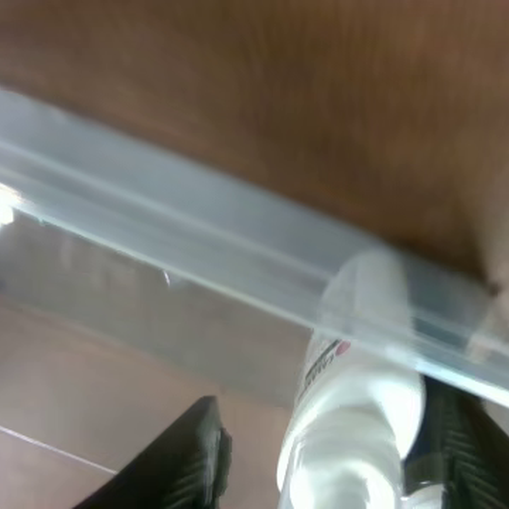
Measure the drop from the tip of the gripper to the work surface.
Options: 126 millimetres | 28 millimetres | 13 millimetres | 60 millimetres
126 millimetres
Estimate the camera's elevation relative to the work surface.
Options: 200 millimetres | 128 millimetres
200 millimetres
